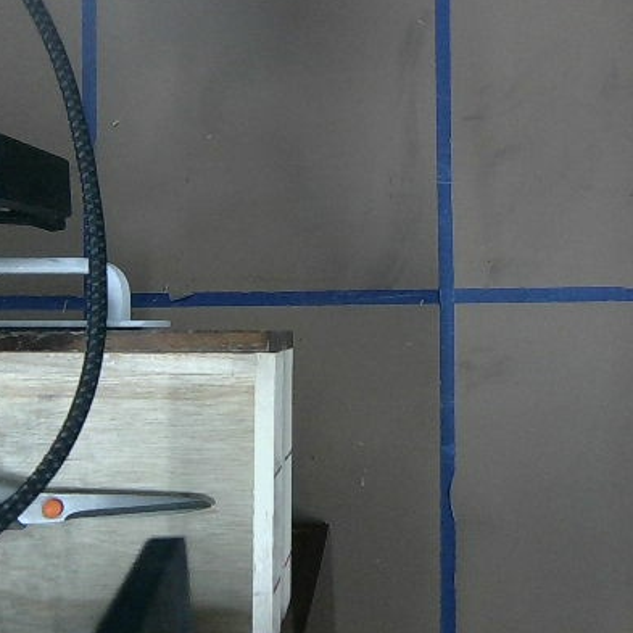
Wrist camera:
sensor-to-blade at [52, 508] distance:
38.6 cm.
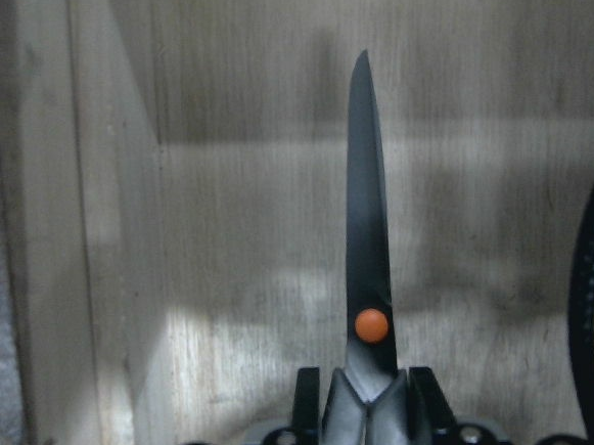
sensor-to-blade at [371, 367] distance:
14.0 cm.
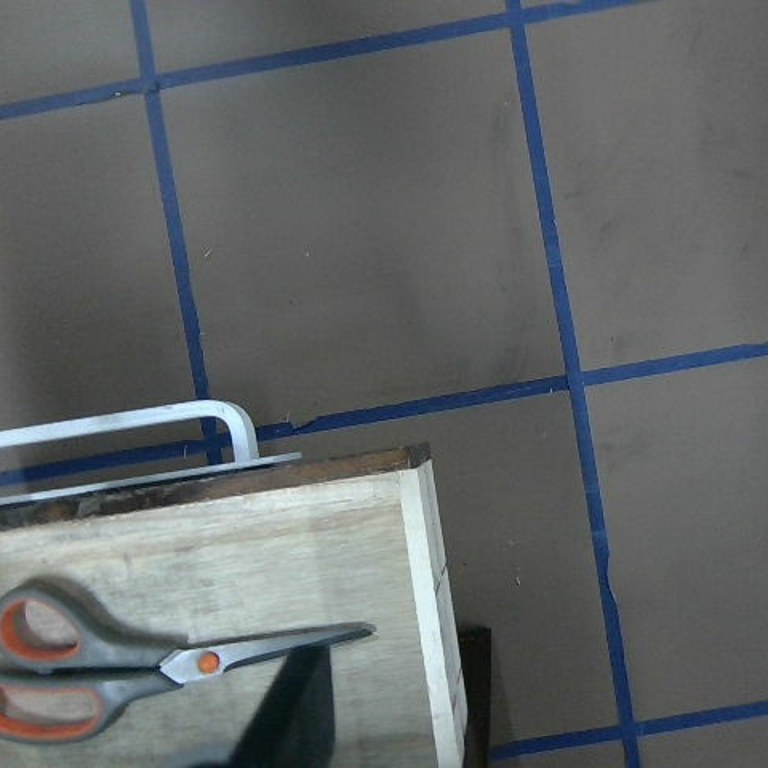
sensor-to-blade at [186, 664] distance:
36.8 cm.
